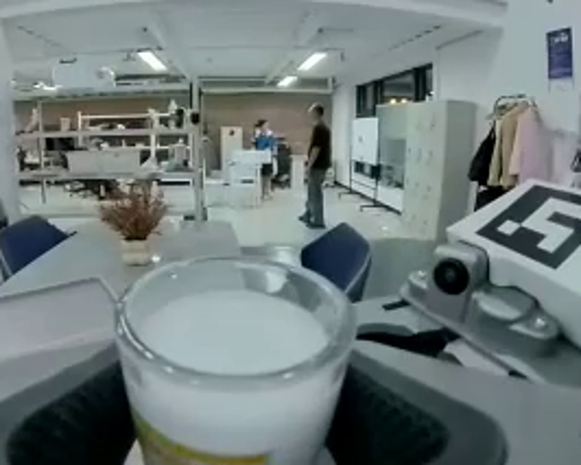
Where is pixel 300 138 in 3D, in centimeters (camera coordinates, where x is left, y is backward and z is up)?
(-22.0, -626.4, 181.5)

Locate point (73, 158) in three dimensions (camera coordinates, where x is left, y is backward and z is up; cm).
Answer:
(205.0, -264.4, 67.1)

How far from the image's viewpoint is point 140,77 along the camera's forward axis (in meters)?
4.812

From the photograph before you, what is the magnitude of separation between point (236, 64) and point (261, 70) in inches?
16.72

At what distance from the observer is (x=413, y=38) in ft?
14.126

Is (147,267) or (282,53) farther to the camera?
(282,53)

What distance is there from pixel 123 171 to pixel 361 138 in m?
4.422

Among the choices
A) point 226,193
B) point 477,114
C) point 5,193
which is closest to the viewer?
point 5,193

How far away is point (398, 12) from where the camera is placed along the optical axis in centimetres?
284.3

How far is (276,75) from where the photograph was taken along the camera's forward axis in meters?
5.202

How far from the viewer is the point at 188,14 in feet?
10.757

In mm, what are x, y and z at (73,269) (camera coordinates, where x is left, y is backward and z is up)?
(642, -860, -129)

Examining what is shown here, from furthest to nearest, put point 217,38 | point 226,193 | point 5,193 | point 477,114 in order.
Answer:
point 226,193
point 217,38
point 477,114
point 5,193

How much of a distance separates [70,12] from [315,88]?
4450mm

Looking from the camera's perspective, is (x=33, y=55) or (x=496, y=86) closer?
(x=496, y=86)

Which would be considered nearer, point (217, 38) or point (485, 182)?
point (485, 182)

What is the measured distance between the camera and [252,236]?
447.8cm

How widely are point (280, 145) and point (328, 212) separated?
5.466 feet

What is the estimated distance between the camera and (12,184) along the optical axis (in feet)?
8.506

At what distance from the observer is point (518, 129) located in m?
2.583

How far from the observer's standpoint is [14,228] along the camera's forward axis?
37.32 inches

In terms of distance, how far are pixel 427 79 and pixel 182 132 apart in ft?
13.743

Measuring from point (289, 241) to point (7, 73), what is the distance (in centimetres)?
382.3
